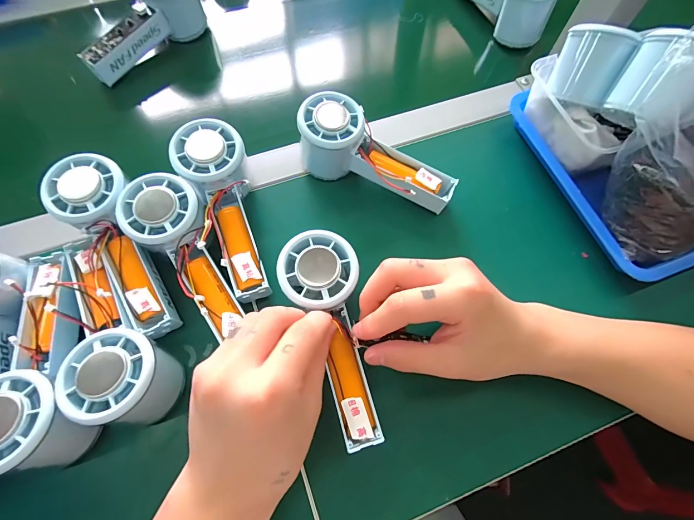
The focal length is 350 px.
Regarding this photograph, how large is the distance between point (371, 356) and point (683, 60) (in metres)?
0.286

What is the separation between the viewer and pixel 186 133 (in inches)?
11.16

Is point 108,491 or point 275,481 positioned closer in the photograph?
point 275,481

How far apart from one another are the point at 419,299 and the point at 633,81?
0.248 meters

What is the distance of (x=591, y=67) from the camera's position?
292 millimetres

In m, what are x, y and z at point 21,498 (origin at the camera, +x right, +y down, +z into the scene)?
(-0.232, 0.169, 0.247)

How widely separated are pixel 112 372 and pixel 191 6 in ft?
1.359

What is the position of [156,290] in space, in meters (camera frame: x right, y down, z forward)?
(-0.148, 0.024, 0.270)

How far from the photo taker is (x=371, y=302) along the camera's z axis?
0.777 ft

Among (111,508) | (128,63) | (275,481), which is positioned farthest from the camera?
(128,63)

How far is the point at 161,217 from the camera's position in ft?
0.847

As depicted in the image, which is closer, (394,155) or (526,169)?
(394,155)

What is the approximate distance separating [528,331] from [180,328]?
0.264 m

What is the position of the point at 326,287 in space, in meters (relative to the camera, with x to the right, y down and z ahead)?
(-0.015, 0.019, 0.243)

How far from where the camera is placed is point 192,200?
267 millimetres

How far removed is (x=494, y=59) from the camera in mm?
450

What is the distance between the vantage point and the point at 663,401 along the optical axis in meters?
0.246

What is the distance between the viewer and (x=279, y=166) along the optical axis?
35.8 centimetres

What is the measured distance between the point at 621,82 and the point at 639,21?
181.7 centimetres

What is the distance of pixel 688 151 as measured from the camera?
0.248m

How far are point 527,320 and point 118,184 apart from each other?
31.9cm

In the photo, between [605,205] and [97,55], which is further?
[97,55]

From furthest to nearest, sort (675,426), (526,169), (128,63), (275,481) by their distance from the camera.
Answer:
1. (128,63)
2. (526,169)
3. (675,426)
4. (275,481)
